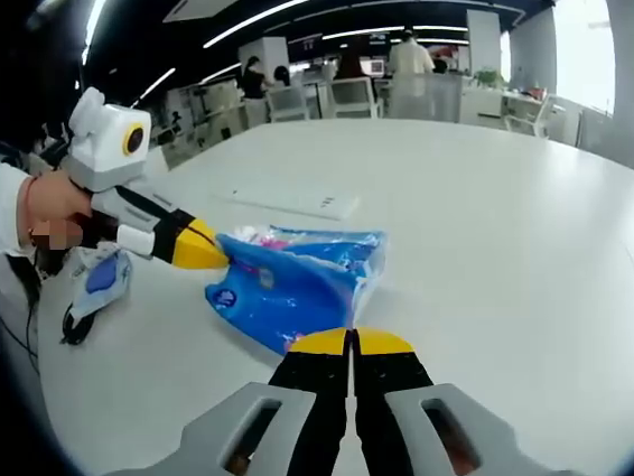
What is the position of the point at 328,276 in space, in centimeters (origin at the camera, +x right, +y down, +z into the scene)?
(0.7, 2.5, 15.2)

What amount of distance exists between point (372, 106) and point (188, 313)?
2.407 metres

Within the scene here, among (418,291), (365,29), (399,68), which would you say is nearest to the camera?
(418,291)

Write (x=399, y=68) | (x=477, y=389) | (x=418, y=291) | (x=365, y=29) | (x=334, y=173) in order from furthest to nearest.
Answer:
(x=365, y=29), (x=399, y=68), (x=334, y=173), (x=418, y=291), (x=477, y=389)

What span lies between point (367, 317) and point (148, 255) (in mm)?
182

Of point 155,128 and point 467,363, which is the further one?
point 155,128

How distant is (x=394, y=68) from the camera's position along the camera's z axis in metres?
1.930

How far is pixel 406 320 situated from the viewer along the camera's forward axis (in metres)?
0.171

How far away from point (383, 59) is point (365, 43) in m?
0.341

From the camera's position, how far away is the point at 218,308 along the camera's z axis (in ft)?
0.584

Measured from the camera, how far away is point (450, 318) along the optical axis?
0.525 feet

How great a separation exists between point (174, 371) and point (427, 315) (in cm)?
22.8

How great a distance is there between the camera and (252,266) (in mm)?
182

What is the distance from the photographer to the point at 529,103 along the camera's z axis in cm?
155.8

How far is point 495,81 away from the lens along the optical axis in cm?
184.3

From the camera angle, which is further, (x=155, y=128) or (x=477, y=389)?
(x=155, y=128)

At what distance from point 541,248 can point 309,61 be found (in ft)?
12.183

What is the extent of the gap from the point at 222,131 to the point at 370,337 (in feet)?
17.100

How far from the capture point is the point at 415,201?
29.9 cm

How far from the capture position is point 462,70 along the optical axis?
3548mm

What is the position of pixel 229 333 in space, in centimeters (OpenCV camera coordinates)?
(-8.1, 8.6, 19.2)

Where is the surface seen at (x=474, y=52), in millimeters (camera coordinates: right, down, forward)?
(3164, -3867, 2943)

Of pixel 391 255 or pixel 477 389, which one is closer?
pixel 477 389
